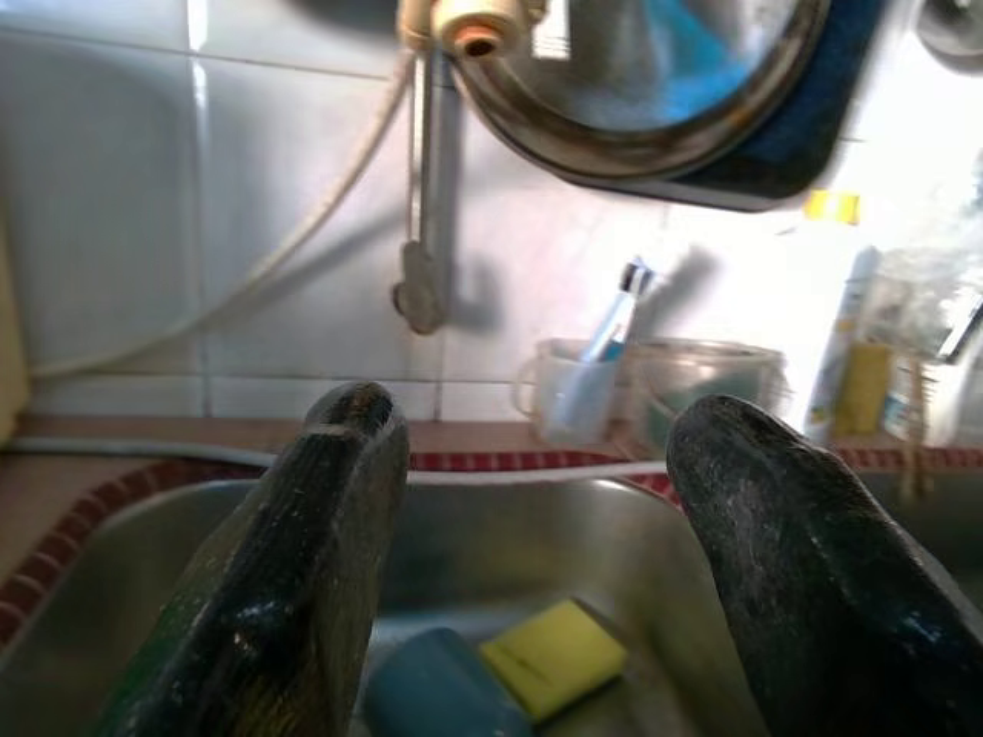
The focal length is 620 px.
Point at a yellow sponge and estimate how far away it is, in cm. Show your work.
Location: (558, 656)
Edges: (532, 619), (580, 696)
Apparent size = sqrt((580 - 532)^2 + (696 - 619)^2) = 91 px
True size ≈ 6.8 cm
Depth = focal length * true size / apparent size = 620 * 6.8 / 91 = 46.3 cm
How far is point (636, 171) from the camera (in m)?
0.465
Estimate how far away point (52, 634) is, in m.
0.311
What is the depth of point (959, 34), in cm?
50.6
